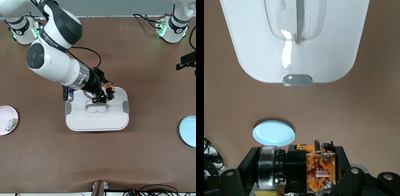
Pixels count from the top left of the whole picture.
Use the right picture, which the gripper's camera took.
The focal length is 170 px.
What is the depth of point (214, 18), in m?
0.428
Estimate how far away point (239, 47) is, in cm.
31.7
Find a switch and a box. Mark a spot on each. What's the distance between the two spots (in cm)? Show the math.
Switch: at (318, 169), depth ≈ 13.6 cm
Box: at (341, 38), depth ≈ 30.8 cm
Difference across the image ≈ 16.8 cm
Depth difference = 30.8 - 13.6 = 17.2 cm
Straight-line distance = √(difference across the image² + depth difference²) = √(16.8² + 17.2²) = 24.0 cm
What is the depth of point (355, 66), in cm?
53.4
